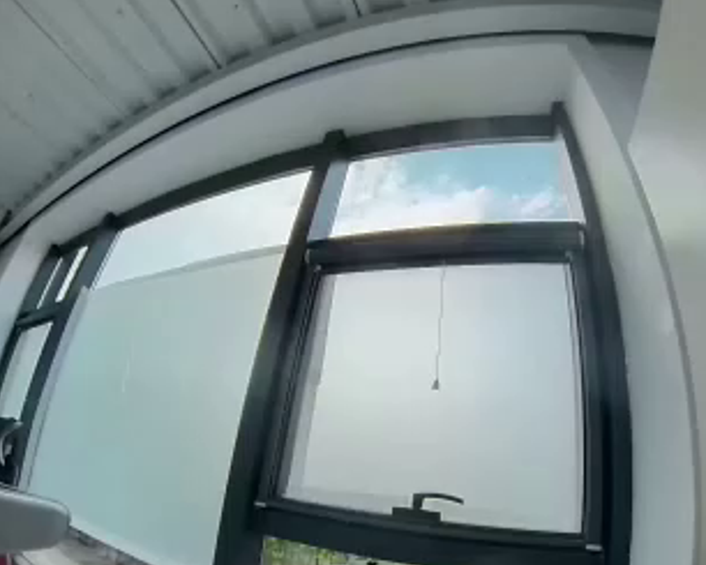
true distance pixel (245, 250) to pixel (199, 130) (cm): 71
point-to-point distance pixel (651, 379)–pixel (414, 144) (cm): 128
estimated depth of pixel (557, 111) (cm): 124
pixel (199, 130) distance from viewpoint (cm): 168
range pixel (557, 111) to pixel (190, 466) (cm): 184
